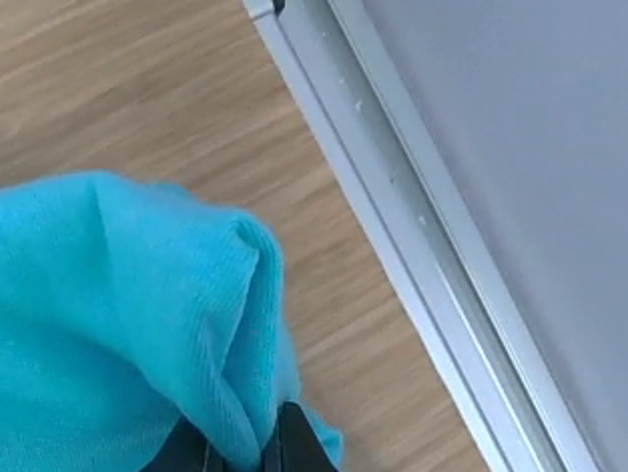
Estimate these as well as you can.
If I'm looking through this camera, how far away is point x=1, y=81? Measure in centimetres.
Somewhere near 16.4 centimetres.
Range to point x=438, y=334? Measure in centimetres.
19.5 centimetres.
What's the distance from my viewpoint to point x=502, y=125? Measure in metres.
0.185 metres, roughly.
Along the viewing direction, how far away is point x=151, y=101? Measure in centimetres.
I'd say 17.3 centimetres.
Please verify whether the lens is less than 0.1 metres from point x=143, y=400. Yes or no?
no
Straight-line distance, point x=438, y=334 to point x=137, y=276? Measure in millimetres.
~91 millimetres
